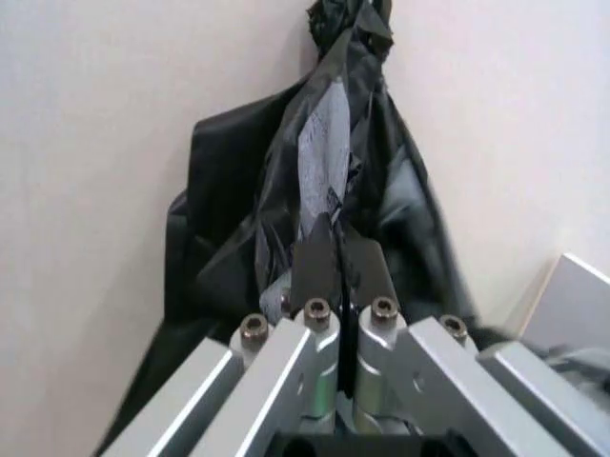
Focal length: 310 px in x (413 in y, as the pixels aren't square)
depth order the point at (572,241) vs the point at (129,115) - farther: the point at (572,241)
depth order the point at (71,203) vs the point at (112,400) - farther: the point at (112,400)
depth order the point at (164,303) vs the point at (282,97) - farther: the point at (164,303)
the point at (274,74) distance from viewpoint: 0.286 m
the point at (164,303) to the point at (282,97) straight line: 0.188 m
